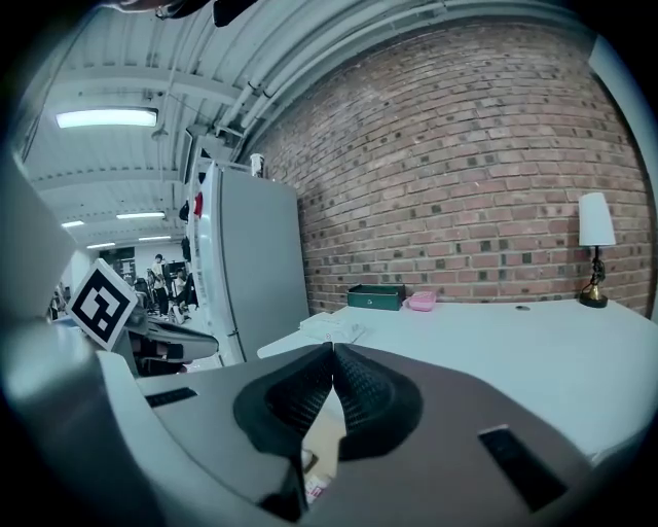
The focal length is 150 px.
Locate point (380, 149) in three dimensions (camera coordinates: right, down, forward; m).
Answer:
(0.271, -0.631, 0.711)

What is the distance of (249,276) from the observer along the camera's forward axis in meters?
0.767

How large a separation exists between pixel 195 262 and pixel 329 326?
1.138 meters

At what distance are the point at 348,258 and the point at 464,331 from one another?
0.680 meters

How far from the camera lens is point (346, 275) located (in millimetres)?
938

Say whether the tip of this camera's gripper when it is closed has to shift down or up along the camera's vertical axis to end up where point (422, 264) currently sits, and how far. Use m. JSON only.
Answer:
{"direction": "up", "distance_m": 0.061}

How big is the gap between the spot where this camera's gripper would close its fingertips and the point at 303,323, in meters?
0.427

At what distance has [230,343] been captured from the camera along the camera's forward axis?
66.4 centimetres

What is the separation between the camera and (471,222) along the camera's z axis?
0.514 meters

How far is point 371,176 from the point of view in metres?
0.767

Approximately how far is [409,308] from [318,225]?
29.63 inches

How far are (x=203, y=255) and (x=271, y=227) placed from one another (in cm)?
47.5

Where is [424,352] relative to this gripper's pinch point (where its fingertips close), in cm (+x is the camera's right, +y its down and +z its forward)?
(23.7, 16.2, 21.5)

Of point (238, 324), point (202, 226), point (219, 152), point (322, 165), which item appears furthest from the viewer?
point (219, 152)

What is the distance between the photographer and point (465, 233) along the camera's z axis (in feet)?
1.760

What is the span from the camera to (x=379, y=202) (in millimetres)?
760

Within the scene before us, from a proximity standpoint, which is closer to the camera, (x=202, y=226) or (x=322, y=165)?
(x=202, y=226)

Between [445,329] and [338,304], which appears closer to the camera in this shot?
[445,329]

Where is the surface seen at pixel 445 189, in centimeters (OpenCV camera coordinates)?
(51.1, -33.8, 56.1)

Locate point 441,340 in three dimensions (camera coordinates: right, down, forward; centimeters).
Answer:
(30.4, 20.5, 35.1)

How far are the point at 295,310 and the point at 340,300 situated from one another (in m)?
0.312

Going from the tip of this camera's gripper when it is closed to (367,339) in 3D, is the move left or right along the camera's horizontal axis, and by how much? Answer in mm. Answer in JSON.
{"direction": "right", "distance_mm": 116}

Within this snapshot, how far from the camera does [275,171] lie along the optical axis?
132.1 centimetres

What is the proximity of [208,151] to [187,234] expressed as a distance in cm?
121.4

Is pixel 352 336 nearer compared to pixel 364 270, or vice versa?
pixel 352 336

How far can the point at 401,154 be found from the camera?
65.2 centimetres

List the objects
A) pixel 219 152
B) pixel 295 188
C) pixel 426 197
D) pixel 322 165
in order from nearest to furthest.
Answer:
pixel 426 197, pixel 322 165, pixel 295 188, pixel 219 152
